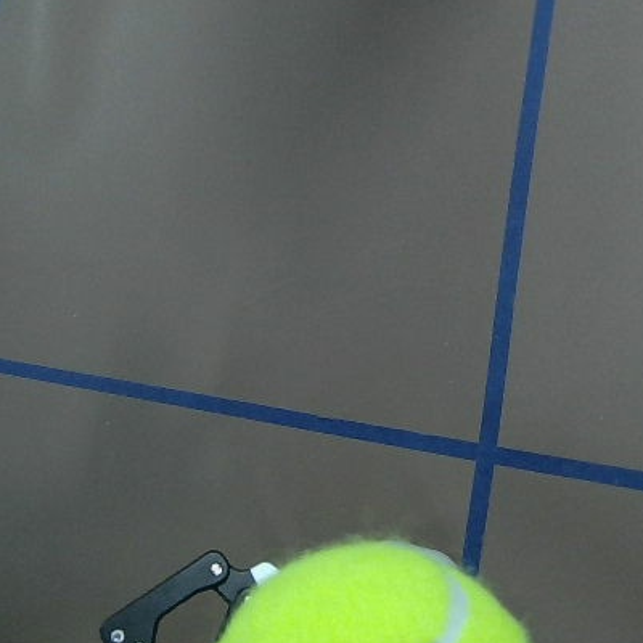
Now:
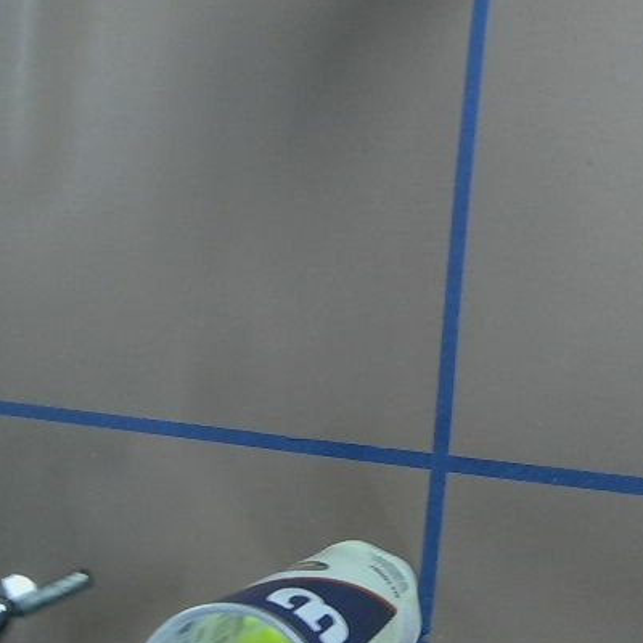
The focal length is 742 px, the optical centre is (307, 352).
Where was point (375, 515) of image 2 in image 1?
[413, 507]
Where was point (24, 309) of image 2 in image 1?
[38, 263]
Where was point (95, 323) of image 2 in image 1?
[114, 282]
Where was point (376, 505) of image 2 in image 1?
[415, 497]
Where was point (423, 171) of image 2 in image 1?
[486, 128]
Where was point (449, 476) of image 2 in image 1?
[497, 469]
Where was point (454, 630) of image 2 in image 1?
hidden
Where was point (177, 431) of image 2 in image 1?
[199, 404]
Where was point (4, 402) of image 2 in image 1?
[13, 363]
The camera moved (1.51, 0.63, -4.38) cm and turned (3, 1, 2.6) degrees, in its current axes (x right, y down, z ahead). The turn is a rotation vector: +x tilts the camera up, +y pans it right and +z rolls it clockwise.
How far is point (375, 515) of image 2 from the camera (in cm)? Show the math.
Same point in image 1: (413, 507)
Lens distortion: small
Corrected for the turn = (413, 507) rotated by (-3, -1, -2.6) degrees = (409, 543)
Shift in x = 409 - 375 = 34 px
Pixels from centre = 409 - 307 = 102 px
Depth = (focal length · move right - pixels from centre · move ahead) / shift = (742 · 1.51 - 102 · (-4.38)) / 34 = (1120.42 - (-446.76)) / 34 = 1567.18 / 34 = 46.1 cm
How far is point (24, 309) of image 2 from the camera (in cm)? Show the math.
Same point in image 1: (38, 263)
Lens distortion: small
Corrected for the turn = (38, 263) rotated by (-3, -1, -2.6) degrees = (22, 314)
Shift in y = 314 - 309 = 5 px, too small to triangulate
Estimated depth ≈ 55.8 cm
